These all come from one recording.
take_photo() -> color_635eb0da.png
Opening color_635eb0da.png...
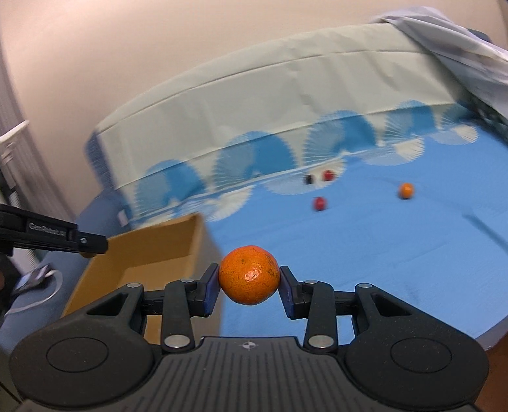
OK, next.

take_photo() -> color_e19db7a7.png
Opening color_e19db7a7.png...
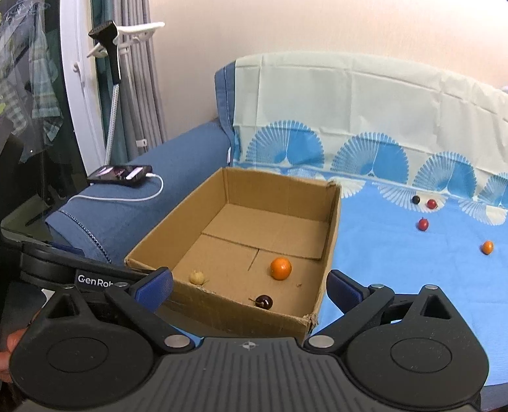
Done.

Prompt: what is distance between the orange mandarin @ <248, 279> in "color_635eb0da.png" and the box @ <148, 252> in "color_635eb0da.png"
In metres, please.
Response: 0.511

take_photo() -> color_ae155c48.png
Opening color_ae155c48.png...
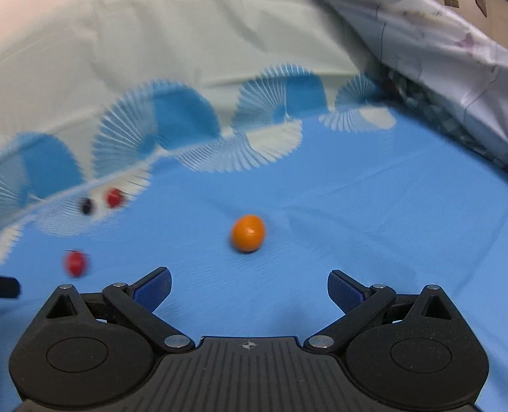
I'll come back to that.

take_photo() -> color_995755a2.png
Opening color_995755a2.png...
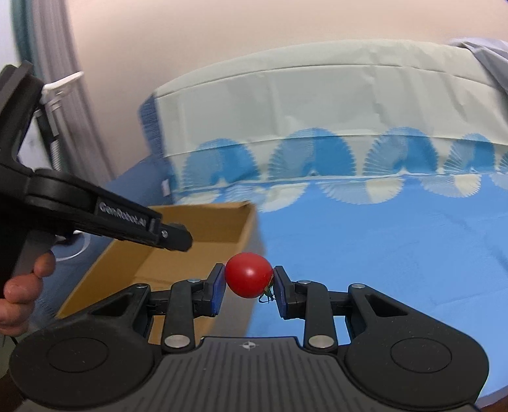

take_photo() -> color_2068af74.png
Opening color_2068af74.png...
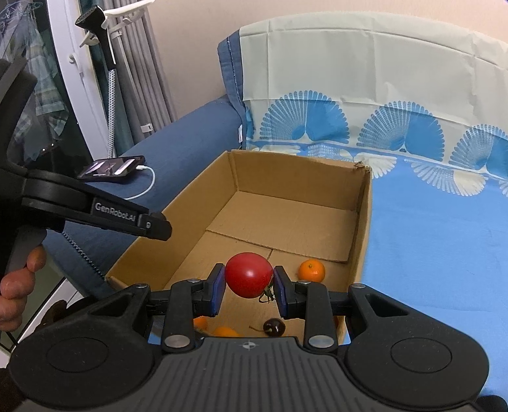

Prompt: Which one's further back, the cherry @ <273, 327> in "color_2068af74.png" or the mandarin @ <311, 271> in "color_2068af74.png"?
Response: mandarin

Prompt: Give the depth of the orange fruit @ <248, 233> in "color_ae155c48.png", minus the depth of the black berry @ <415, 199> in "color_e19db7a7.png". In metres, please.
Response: -0.388

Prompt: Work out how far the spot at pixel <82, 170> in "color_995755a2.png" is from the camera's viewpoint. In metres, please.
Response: 0.862

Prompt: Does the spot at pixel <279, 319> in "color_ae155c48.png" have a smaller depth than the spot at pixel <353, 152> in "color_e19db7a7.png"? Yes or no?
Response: yes

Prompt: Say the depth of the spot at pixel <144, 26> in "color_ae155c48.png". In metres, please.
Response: 0.347

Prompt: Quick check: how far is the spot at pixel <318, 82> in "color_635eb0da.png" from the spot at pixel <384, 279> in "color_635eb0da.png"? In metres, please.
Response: 0.608

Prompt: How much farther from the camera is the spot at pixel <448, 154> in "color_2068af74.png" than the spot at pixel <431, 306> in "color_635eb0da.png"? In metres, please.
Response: 0.257

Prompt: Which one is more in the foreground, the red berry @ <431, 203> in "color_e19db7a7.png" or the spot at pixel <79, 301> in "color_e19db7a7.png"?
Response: spot at pixel <79, 301> in "color_e19db7a7.png"

